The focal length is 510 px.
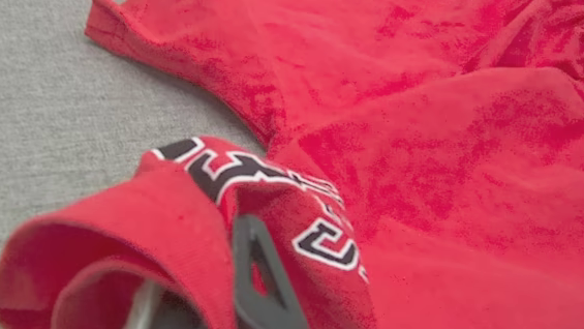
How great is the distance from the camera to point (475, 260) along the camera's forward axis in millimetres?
182

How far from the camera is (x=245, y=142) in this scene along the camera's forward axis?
0.637ft

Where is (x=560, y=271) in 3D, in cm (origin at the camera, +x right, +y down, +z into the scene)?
(9.9, 4.0, 19.6)

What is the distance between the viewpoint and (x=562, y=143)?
246 mm

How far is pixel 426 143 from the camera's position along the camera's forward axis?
205 mm

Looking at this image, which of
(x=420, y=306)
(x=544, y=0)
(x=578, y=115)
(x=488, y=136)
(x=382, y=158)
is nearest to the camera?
(x=420, y=306)

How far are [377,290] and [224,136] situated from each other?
8.1cm

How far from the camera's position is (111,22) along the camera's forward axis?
0.663ft

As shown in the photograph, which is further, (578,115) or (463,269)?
(578,115)

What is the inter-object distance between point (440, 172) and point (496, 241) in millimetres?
33

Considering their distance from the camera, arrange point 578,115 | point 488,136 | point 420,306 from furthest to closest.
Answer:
point 578,115, point 488,136, point 420,306

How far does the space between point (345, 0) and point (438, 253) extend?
163mm

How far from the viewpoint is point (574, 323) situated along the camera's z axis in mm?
173

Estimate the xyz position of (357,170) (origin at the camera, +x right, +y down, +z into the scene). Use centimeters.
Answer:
(2.3, 0.3, 18.9)

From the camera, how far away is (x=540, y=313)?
170mm

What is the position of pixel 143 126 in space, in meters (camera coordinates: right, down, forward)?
(-0.055, -0.014, 0.186)

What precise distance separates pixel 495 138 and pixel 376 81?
0.057m

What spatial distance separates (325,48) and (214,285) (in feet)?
0.600

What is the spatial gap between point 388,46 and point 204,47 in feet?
0.358

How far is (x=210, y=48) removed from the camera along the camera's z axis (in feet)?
0.642

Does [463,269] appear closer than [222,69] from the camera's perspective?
Yes

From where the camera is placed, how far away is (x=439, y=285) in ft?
0.544

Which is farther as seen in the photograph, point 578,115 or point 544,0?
point 544,0
